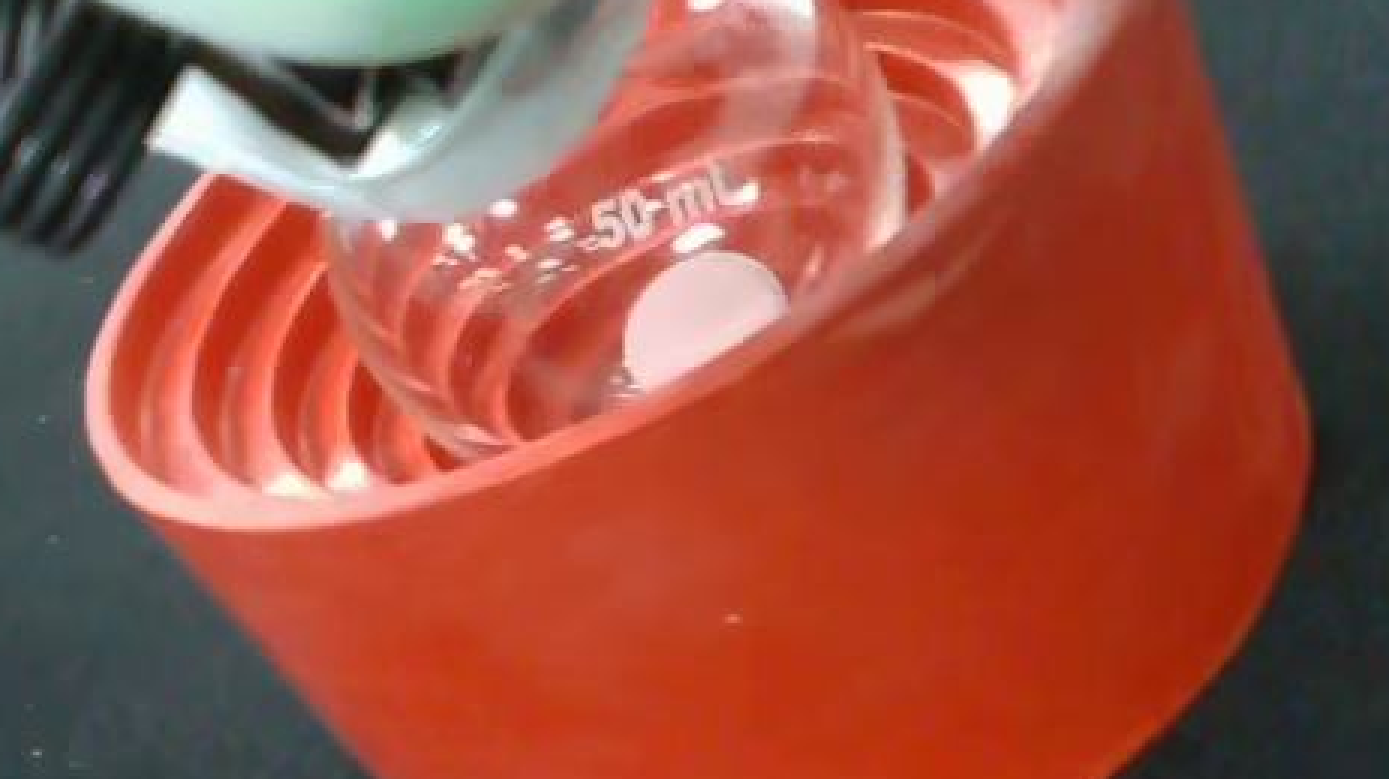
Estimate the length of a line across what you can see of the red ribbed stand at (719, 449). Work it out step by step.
Actual size ≈ 8.1 cm
Opposite edges: (293, 683), (1227, 172)
Size in the image = sqrt((1227 - 293)^2 + (683 - 172)^2) = 1065 px
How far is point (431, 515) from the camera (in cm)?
11.9
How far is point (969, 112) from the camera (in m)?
0.148
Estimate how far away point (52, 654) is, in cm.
23.1
